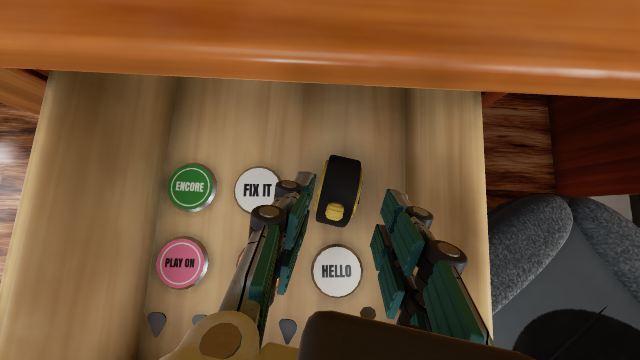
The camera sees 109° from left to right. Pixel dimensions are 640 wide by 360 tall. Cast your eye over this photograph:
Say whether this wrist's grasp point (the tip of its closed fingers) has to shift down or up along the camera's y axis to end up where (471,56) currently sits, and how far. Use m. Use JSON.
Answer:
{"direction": "up", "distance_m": 0.088}

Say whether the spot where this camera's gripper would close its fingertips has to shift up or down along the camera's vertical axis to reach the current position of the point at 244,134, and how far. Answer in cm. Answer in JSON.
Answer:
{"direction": "up", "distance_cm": 8.4}

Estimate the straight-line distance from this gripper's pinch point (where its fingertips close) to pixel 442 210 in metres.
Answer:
0.093

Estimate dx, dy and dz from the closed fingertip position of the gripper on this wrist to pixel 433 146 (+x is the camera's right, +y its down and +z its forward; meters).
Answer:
(0.087, -0.059, 0.061)

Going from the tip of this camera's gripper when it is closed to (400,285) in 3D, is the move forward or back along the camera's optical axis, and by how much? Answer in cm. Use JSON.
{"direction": "back", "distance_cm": 3.5}

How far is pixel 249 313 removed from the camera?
0.059m

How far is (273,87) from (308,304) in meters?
0.258

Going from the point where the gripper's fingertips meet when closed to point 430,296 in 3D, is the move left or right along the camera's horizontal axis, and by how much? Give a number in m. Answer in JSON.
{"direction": "right", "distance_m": 0.027}

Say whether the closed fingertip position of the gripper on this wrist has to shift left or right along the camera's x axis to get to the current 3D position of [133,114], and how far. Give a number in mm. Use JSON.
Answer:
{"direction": "left", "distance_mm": 197}

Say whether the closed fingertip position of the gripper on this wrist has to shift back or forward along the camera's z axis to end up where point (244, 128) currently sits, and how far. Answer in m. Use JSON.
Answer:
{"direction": "forward", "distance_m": 0.132}

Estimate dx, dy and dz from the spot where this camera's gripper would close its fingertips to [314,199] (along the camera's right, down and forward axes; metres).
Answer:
(-0.022, -0.006, 0.120)

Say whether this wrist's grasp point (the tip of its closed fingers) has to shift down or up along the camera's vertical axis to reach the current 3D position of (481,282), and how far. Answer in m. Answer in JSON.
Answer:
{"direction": "down", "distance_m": 0.034}

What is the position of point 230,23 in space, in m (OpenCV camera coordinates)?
(-0.043, -0.076, 0.111)

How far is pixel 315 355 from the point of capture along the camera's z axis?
0.98 inches

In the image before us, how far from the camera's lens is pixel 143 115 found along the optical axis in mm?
234

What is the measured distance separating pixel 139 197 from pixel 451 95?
306 mm

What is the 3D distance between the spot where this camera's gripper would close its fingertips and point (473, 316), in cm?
8.7

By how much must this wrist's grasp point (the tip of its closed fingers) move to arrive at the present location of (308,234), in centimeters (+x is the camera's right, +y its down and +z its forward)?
(-2.9, 3.3, 11.5)

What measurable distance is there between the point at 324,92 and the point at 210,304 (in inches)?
10.92

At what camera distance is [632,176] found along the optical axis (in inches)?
25.73
